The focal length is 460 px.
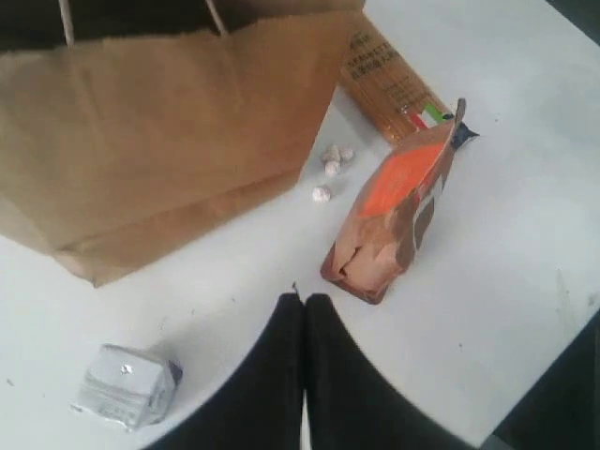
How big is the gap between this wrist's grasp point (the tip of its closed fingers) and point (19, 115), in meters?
0.171

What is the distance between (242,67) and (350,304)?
0.860 feet

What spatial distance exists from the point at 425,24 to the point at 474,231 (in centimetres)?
28.4

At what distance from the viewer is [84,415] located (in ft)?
1.218

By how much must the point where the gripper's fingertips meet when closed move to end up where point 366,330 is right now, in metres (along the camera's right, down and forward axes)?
(0.061, 0.085, 0.308)

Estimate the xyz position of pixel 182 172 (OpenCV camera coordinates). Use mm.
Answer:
(-79, -22, 315)

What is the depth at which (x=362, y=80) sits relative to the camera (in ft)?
1.663

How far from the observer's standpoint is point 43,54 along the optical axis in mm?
193

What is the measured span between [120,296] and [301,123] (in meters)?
0.229

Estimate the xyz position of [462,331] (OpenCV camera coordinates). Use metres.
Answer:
(0.154, 0.120, 0.437)

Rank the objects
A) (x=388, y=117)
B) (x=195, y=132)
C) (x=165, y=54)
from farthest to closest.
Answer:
1. (x=388, y=117)
2. (x=195, y=132)
3. (x=165, y=54)

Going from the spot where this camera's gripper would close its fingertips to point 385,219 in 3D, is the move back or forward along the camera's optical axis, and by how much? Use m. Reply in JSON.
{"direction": "forward", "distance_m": 0.177}

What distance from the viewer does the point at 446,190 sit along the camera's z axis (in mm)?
500

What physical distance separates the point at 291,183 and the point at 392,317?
0.162m

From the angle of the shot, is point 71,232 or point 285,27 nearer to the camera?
point 285,27

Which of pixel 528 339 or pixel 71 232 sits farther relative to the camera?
pixel 528 339

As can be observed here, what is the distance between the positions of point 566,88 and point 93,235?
56.5 centimetres

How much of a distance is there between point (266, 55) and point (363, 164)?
27.0cm

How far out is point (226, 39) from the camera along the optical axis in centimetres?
23.2

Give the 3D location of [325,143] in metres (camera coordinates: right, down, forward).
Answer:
(0.031, -0.067, 0.516)

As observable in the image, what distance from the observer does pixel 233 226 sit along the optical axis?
18.13 inches

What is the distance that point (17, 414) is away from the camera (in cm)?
36.6

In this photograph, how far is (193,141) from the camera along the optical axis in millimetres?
288

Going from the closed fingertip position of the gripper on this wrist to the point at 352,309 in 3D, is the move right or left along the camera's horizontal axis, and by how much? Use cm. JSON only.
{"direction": "right", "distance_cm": 4.9}

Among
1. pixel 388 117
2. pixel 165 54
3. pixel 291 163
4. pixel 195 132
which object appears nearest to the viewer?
pixel 165 54

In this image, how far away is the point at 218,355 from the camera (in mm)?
404

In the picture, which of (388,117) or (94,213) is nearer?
(94,213)
